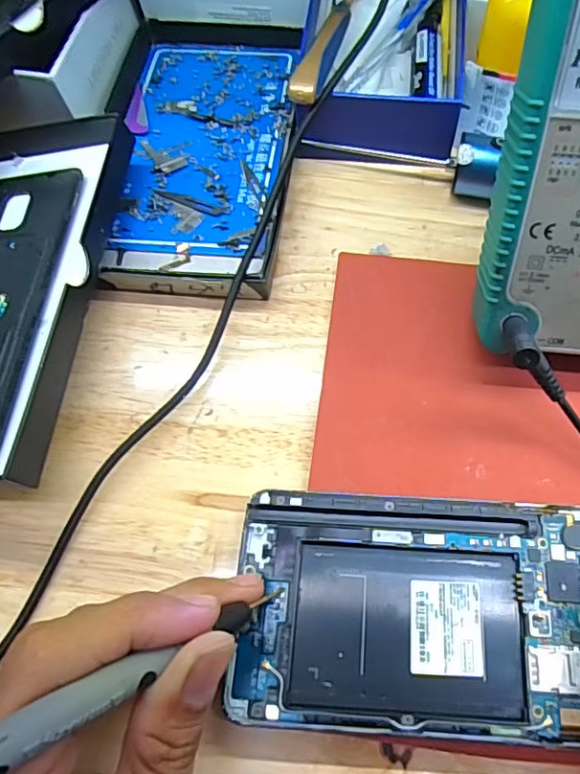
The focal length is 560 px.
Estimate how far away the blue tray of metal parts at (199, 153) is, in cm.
29.0
